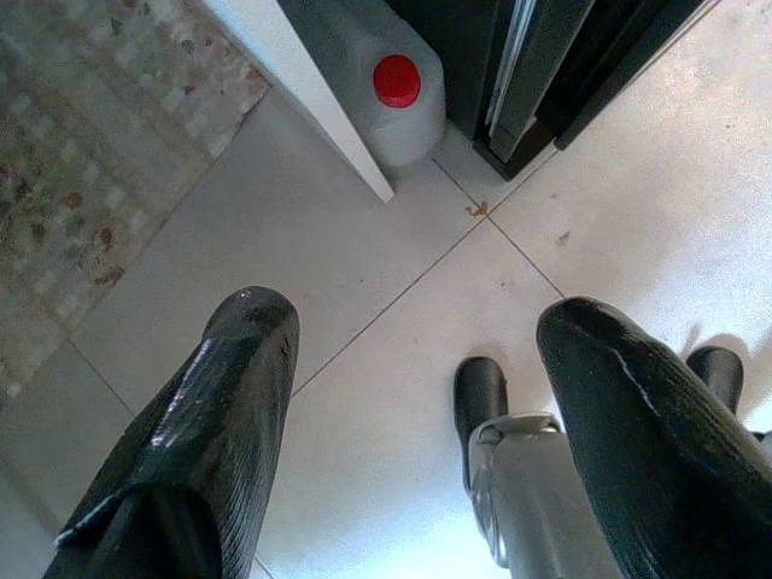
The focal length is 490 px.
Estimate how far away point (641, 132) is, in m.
0.626
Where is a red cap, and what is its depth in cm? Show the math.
Location: (387, 91)
Edge pixels: (373, 82), (420, 82)
Size in pixels = 420 − 373 = 47 px
True size ≈ 4.4 cm
Distance = focal length × true size / size in pixels = 490 × 4.4 / 47 = 45.9 cm
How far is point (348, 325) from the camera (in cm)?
67.8
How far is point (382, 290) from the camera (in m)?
0.671
